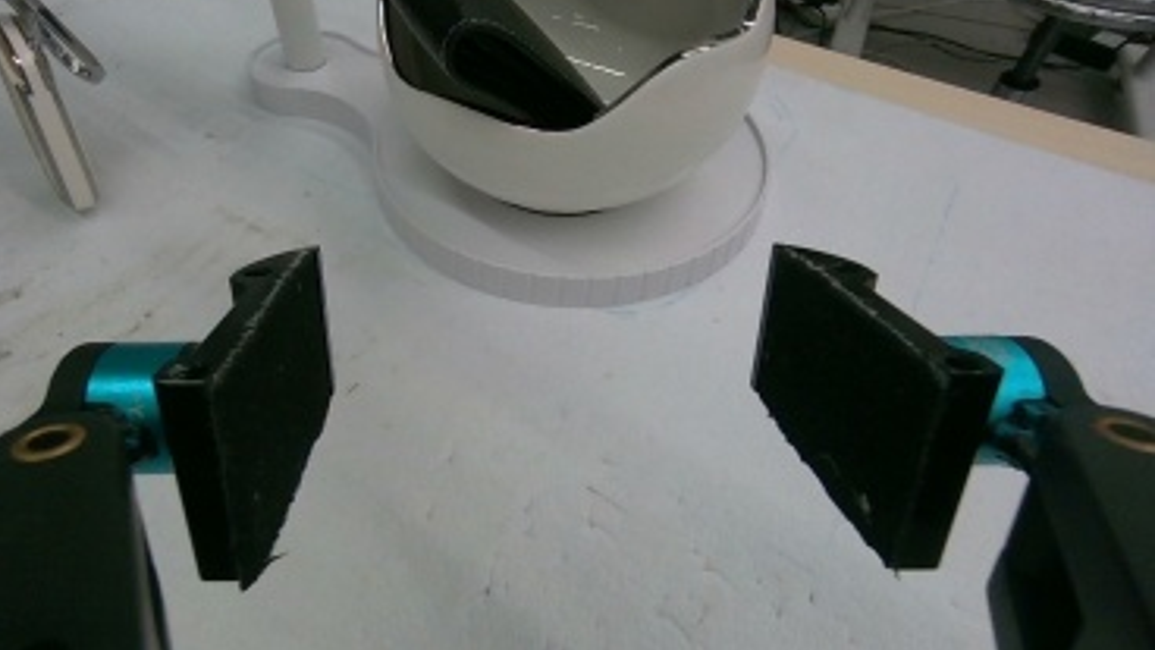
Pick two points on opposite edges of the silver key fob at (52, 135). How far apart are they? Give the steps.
Actual size: about 7.6 cm
Edges: (1, 16), (84, 209)
Size in pixels = sqrt((84 - 1)^2 + (209 - 16)^2) = 210 px
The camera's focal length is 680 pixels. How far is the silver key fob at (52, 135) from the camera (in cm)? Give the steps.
Distance = focal length * actual size / size in pixels = 680 * 7.6 / 210 = 24.6 cm
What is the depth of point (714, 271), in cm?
26.0
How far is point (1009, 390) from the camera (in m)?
0.078
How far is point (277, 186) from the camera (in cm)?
29.6
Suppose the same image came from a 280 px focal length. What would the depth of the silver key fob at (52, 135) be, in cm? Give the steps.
Distance = focal length * actual size / size in pixels = 280 * 7.6 / 210 = 10.1 cm
